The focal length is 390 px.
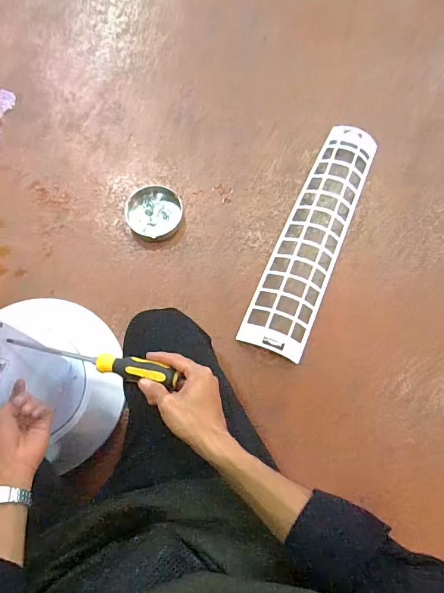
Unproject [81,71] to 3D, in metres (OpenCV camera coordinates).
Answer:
(-0.334, -0.529, 0.955)

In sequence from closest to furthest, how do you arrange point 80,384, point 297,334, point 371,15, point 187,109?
point 80,384 → point 297,334 → point 187,109 → point 371,15

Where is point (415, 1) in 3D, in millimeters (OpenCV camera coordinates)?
(472, -720, 1040)

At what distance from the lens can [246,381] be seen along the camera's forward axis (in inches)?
30.23

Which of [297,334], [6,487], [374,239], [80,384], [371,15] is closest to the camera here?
[6,487]

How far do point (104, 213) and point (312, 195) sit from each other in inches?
17.69

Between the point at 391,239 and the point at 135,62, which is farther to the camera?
the point at 135,62

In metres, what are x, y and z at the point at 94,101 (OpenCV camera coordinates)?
(-0.298, -0.451, 0.936)

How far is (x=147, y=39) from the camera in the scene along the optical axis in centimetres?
100.4

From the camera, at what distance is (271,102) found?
95.7 cm

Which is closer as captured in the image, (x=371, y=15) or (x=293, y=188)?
(x=293, y=188)

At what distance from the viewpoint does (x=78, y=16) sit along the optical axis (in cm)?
99.3

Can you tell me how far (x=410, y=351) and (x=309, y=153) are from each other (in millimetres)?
485

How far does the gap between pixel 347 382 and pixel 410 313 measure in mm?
205

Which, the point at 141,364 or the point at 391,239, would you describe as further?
the point at 391,239

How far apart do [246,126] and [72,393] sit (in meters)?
0.699

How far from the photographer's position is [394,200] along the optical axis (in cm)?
88.7

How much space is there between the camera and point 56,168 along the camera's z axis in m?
0.877

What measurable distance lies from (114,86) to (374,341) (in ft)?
2.730

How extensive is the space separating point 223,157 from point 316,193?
0.224m

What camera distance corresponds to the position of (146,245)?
84.5cm

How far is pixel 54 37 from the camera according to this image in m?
0.971

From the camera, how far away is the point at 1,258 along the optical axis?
814mm
